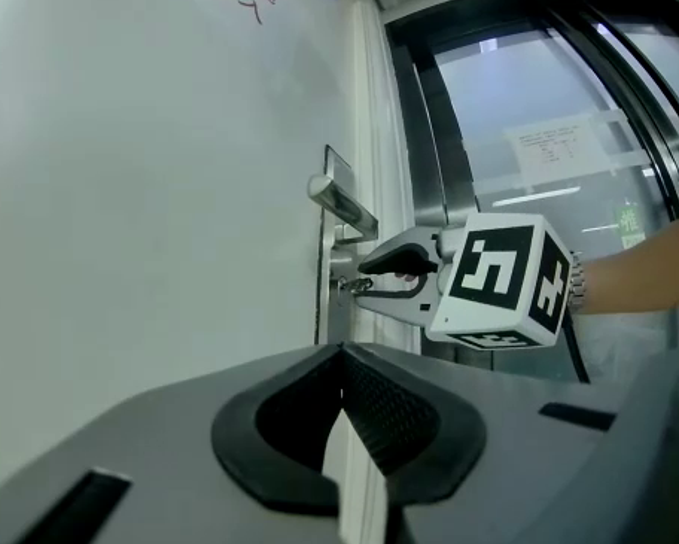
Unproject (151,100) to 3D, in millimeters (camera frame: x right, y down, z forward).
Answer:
(-132, -113, 99)

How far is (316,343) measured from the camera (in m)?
0.254

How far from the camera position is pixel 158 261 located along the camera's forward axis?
0.121 m

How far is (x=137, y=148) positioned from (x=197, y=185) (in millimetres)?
50

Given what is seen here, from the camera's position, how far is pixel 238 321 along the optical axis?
0.571 feet

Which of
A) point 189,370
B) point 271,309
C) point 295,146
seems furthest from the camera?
point 295,146

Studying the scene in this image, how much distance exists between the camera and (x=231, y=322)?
168 millimetres

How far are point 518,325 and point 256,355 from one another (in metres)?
0.189

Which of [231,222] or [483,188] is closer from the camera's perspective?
[231,222]

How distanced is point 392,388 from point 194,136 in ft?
0.672

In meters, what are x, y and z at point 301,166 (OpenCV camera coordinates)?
(-0.045, -0.125, 0.245)

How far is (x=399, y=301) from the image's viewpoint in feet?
0.693

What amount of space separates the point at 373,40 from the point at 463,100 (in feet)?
1.459

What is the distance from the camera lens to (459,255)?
0.148 metres

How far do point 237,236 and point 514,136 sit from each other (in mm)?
880

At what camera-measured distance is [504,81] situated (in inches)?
22.54

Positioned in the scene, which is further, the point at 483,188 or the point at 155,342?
the point at 483,188

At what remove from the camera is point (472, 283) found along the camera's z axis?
0.131m

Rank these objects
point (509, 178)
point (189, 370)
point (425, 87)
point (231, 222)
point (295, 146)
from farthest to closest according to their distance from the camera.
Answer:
point (425, 87)
point (509, 178)
point (295, 146)
point (231, 222)
point (189, 370)

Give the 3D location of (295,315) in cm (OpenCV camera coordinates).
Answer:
(-4.5, 4.5, 23.0)

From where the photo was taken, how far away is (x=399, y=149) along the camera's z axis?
42.9 cm

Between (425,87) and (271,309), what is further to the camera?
(425,87)

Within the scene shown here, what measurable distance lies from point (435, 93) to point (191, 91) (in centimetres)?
99.3
